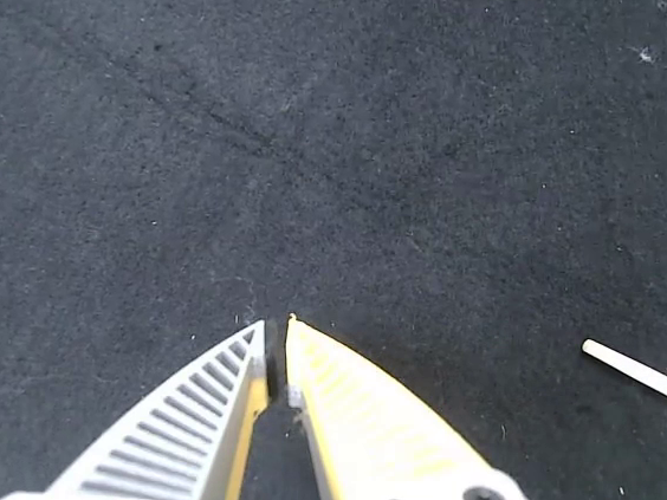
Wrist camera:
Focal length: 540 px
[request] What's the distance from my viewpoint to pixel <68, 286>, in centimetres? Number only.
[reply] 16.5
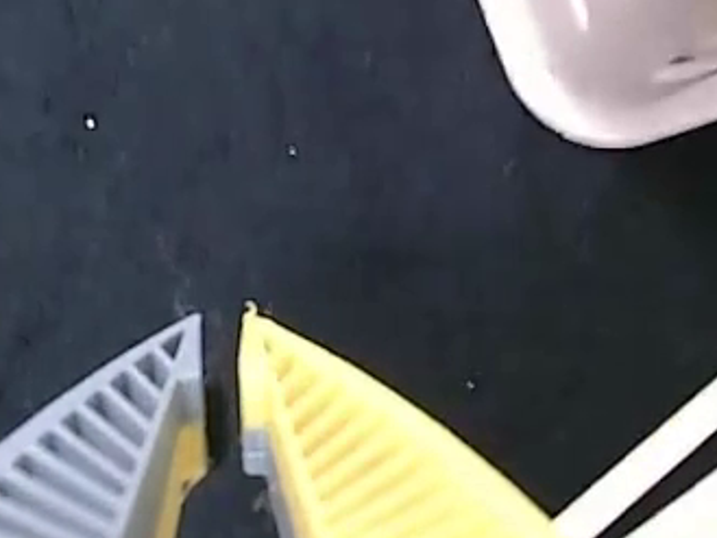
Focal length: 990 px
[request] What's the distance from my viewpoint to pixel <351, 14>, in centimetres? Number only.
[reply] 16.6
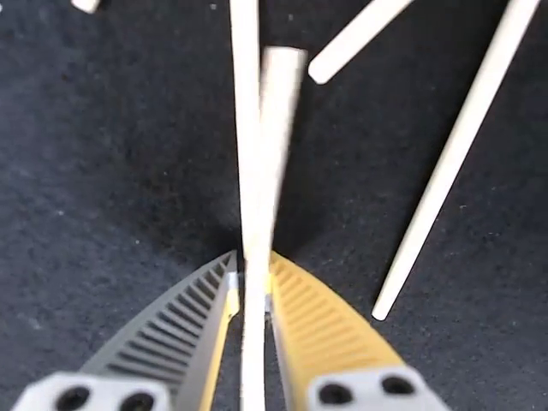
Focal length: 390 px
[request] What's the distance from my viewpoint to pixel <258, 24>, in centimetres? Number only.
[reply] 9.6
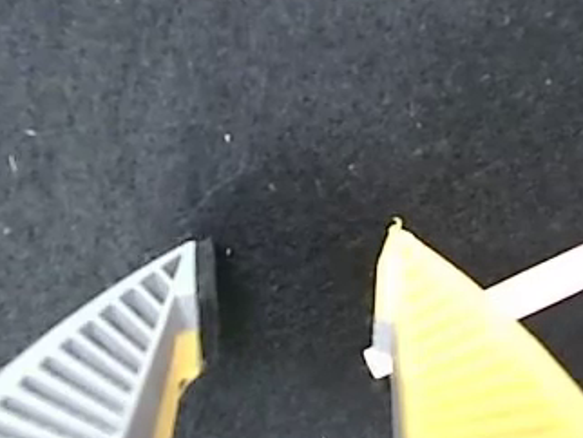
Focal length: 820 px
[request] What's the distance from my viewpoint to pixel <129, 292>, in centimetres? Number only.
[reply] 10.8
